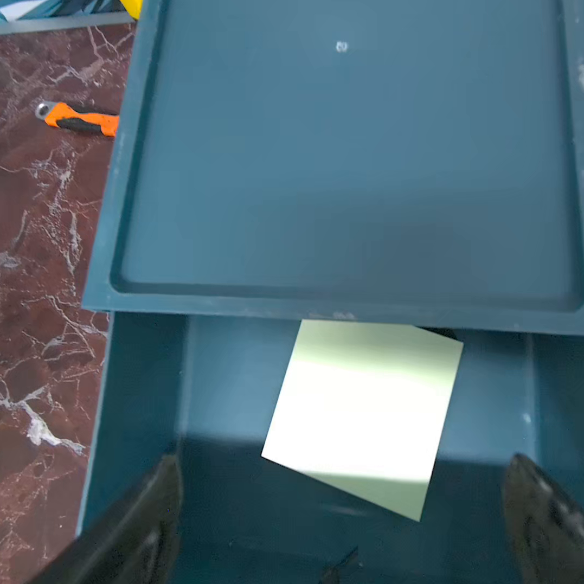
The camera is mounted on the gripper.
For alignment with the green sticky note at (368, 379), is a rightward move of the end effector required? yes
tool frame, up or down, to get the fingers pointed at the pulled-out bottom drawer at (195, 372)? Shift down.
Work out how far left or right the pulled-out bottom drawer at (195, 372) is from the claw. Roughly 7.9 cm left.
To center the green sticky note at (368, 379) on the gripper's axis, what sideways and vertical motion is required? Move the gripper 1.2 cm right and 2.8 cm down.
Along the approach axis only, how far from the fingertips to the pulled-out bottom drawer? It's 8.8 cm.
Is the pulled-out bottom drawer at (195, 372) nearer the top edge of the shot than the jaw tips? Yes.
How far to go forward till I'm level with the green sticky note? Approximately 6.3 cm.
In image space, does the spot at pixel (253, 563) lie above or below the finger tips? The spot at pixel (253, 563) appears below the finger tips in the photo.
